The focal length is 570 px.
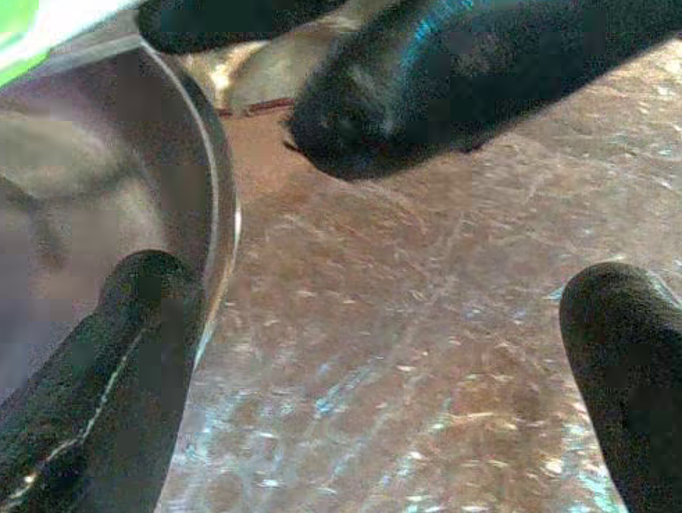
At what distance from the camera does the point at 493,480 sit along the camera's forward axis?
0.116 metres

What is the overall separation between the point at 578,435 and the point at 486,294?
0.041m

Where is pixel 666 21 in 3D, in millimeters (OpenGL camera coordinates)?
(46, 33, -80)

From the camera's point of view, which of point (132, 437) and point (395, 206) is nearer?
point (132, 437)

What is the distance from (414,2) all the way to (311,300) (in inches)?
3.42

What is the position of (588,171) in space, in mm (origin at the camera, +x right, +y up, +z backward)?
(77, 26, -175)

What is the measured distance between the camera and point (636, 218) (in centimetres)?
16.3

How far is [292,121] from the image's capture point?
0.077 metres

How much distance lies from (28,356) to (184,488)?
56 millimetres

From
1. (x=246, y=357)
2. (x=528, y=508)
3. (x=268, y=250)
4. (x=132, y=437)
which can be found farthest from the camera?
(x=268, y=250)

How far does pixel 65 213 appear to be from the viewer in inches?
6.16

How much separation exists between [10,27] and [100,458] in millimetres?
72

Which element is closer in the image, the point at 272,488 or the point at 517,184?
the point at 272,488

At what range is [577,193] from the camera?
16.9cm

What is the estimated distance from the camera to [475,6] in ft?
0.227

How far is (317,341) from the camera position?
0.136 meters

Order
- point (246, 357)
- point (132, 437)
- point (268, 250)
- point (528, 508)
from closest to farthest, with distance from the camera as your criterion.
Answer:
1. point (132, 437)
2. point (528, 508)
3. point (246, 357)
4. point (268, 250)

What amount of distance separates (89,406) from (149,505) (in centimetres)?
2.1

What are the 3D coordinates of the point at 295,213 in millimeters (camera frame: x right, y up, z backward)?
(-14, 12, -164)

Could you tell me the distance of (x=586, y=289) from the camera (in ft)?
0.316

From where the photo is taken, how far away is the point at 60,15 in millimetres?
95

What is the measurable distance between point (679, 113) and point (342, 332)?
0.146 meters

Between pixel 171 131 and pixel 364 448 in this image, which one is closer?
pixel 364 448
